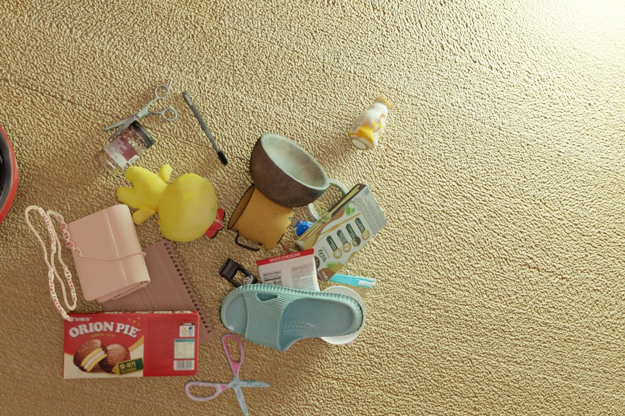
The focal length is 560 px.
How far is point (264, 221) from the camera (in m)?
1.027
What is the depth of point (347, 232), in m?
1.108
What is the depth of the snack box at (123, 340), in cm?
101.4
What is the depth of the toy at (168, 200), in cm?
105.2
